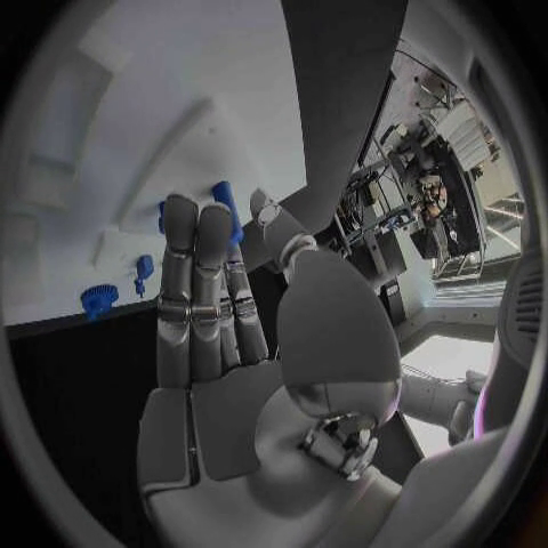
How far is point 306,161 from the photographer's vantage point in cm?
16.0

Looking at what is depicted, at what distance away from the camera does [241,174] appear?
126mm

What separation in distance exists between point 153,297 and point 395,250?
4.841 feet

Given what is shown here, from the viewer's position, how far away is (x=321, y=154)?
158mm

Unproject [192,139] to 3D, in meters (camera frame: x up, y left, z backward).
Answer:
(0.067, 0.048, -0.075)

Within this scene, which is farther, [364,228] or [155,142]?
[364,228]

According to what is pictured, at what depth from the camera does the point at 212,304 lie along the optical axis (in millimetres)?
83

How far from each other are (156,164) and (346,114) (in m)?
0.167

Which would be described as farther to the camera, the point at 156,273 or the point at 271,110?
the point at 156,273

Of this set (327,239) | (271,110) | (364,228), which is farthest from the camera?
(327,239)

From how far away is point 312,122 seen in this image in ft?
0.361

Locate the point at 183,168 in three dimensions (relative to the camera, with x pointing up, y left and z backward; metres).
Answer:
(0.059, 0.061, -0.088)

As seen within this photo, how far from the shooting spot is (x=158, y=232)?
0.129 m

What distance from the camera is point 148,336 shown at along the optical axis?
52.6 centimetres

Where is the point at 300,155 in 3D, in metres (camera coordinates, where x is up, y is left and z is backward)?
(0.097, -0.032, -0.140)

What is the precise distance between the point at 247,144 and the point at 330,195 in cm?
24.1

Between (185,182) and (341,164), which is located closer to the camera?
(185,182)

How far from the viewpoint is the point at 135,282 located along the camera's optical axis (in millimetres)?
163

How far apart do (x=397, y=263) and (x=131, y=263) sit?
1.458 m

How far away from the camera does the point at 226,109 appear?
2.74 inches

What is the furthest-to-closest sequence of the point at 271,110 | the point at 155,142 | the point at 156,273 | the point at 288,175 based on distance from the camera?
the point at 156,273
the point at 288,175
the point at 271,110
the point at 155,142

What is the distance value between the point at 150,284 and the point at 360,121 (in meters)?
0.370
